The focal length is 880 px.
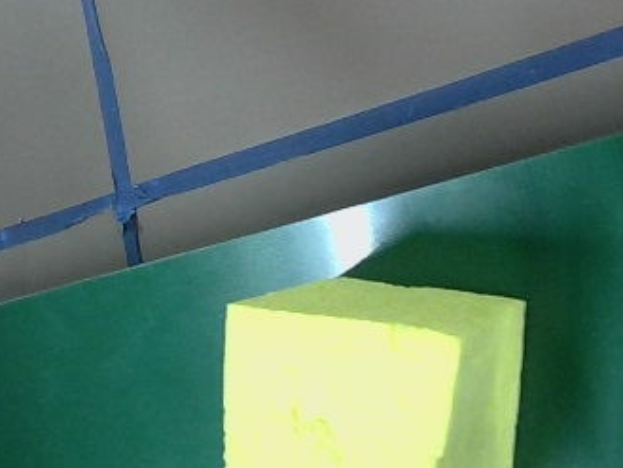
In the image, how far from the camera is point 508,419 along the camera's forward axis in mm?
232

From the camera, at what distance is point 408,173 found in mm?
332

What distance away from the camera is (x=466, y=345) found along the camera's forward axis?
19.0cm

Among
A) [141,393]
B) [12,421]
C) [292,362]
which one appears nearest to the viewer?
[292,362]

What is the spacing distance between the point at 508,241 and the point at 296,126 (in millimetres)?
136

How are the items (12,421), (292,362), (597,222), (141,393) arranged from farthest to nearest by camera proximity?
(12,421)
(141,393)
(597,222)
(292,362)

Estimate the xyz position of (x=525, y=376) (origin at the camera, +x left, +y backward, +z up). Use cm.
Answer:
(-5.9, -24.1, -3.9)

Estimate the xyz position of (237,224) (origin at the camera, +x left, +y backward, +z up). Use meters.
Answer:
(0.031, -0.369, 0.004)

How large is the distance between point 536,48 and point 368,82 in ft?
0.219

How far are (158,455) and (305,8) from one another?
0.590ft

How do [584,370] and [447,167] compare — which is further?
[447,167]

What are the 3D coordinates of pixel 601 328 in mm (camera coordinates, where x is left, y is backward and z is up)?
(-77, -230, -25)

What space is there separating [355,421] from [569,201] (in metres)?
0.087

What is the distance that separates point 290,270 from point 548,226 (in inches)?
3.27

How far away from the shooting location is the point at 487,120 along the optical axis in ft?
1.035

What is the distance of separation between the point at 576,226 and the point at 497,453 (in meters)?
0.064

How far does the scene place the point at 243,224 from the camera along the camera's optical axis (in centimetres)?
36.8

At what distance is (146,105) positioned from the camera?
0.391 metres

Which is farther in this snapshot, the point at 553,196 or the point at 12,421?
the point at 12,421

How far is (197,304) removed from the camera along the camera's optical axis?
0.294 m

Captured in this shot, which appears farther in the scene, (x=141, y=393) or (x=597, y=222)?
(x=141, y=393)

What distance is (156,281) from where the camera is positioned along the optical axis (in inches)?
11.91

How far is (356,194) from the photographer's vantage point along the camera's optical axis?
1.122 ft
